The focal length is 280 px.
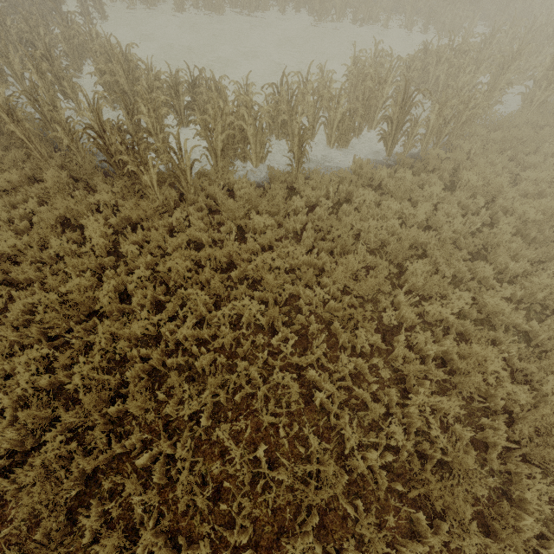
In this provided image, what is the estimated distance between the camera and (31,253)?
5.65 meters

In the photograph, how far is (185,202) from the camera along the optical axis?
7.01 meters

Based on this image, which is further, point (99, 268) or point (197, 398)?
point (99, 268)

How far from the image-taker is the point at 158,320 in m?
5.30

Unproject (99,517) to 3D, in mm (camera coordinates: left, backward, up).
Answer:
(2358, -3689, -3199)

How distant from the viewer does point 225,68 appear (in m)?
12.4

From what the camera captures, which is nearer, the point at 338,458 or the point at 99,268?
the point at 338,458

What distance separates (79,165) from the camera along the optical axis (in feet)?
23.3

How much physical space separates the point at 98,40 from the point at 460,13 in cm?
1575

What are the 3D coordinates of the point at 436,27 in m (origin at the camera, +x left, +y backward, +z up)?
(-8.00, -13.87, 12.50)

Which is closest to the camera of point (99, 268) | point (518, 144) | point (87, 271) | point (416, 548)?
point (416, 548)

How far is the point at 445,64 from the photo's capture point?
29.1 ft

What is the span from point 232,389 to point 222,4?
1952 cm

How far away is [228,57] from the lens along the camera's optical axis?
42.9 ft

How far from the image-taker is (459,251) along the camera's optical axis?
5.86 meters

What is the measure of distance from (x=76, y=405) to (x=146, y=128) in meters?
6.44

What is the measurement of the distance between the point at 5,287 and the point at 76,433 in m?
3.30

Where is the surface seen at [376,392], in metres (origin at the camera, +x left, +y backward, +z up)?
(-1.69, -4.73, -1.97)

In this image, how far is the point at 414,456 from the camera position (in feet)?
13.5

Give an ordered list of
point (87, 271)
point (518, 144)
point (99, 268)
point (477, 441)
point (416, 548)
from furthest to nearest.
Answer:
point (518, 144) > point (99, 268) > point (87, 271) > point (477, 441) > point (416, 548)

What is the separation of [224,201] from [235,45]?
1260cm

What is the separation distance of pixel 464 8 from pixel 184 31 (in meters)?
13.9

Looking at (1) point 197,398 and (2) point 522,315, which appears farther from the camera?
(2) point 522,315
